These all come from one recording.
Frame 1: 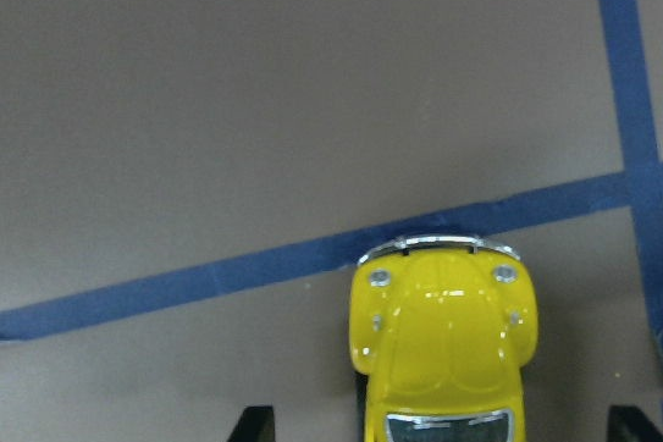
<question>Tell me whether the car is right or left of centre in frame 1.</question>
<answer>Right.</answer>
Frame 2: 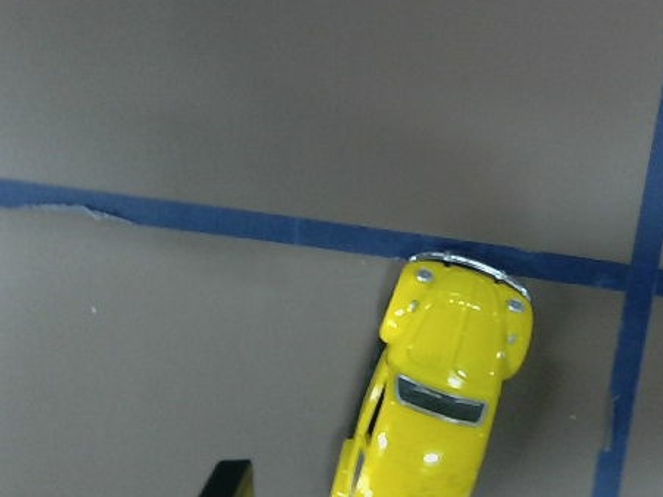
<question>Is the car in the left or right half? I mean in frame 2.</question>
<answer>Right.</answer>
